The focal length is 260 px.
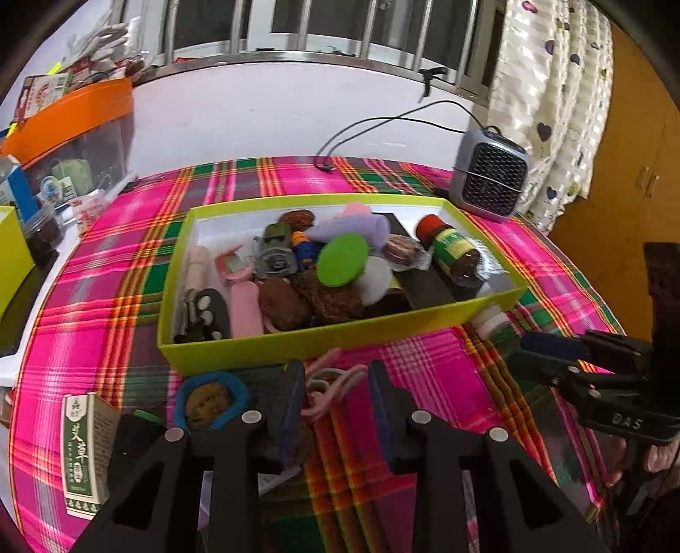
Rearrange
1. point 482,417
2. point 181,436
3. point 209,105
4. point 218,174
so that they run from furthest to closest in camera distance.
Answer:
point 209,105, point 218,174, point 482,417, point 181,436

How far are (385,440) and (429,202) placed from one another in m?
0.273

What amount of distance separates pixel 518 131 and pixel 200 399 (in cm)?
79.7

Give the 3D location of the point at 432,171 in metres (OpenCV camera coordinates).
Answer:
(0.198, -0.264, 0.471)

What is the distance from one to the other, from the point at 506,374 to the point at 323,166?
39.7 centimetres

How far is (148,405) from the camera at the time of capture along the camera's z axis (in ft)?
0.388

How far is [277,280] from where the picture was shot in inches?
5.67

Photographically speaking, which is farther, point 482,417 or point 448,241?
point 448,241

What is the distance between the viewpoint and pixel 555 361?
116mm

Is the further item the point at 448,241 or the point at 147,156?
the point at 147,156

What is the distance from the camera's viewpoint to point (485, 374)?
0.161 meters

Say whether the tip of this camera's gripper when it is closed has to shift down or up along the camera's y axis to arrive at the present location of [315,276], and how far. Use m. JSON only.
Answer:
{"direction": "up", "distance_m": 0.047}

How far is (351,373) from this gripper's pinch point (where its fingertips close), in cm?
1.1

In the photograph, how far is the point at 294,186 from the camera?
1.075 ft

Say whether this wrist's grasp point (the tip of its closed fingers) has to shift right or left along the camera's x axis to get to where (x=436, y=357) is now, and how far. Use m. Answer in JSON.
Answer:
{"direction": "right", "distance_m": 0.069}

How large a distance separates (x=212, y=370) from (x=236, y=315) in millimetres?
36

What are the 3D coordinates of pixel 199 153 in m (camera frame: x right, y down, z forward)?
(-0.299, -0.315, 0.444)

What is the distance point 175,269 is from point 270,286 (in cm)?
7.9

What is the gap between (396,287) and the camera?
0.527 ft

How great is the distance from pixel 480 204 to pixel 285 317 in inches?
13.45

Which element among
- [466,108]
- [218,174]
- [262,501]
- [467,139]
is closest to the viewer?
[262,501]

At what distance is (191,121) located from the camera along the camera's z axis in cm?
38.6

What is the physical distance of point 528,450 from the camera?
0.392ft

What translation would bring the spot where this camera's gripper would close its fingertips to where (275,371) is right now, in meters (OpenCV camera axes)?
(-0.037, 0.009, 0.018)

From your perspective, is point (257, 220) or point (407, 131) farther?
point (407, 131)

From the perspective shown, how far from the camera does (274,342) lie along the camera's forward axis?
0.429 feet

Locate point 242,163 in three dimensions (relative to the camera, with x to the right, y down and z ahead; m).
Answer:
(-0.165, -0.235, 0.387)
